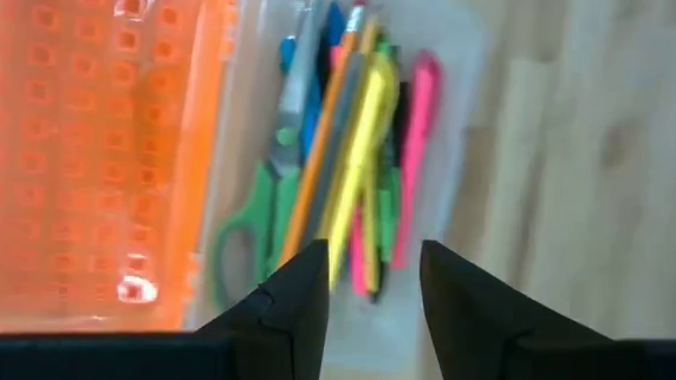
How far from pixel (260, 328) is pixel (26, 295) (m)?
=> 0.205 meters
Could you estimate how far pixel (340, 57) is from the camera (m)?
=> 0.207 meters
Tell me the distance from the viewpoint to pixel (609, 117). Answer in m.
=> 0.282 meters
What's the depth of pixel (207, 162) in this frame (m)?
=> 0.210 meters
